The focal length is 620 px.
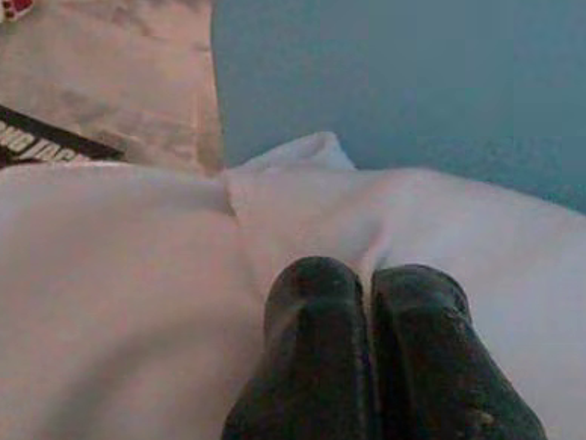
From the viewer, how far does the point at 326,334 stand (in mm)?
68

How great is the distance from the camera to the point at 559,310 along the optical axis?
0.114m

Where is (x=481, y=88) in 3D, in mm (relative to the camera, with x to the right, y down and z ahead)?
(58, -40, 185)

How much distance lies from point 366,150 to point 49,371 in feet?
0.447

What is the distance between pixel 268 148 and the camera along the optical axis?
21.4cm

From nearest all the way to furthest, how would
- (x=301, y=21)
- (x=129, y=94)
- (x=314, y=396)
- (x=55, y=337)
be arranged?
(x=314, y=396) < (x=55, y=337) < (x=301, y=21) < (x=129, y=94)

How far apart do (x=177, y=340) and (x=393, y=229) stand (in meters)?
0.045

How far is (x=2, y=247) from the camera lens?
4.84 inches

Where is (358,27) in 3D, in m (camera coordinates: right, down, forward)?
(0.020, -0.058, 0.185)

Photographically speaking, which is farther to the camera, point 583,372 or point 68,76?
point 68,76

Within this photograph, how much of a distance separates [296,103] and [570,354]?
12.6 centimetres

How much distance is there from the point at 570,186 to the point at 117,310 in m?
0.152

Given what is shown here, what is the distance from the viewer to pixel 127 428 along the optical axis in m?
0.087

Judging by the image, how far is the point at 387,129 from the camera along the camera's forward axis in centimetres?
20.0

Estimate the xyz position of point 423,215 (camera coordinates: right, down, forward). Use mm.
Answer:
(29, -1, 131)

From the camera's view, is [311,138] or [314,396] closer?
[314,396]

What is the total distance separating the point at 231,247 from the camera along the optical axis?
0.441 feet

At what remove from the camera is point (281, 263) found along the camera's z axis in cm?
11.1

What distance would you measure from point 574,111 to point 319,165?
0.267 ft

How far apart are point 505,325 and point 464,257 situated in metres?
0.018

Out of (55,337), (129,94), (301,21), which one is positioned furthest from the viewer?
(129,94)

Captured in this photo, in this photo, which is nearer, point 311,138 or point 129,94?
point 311,138

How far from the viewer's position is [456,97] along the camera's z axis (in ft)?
0.616
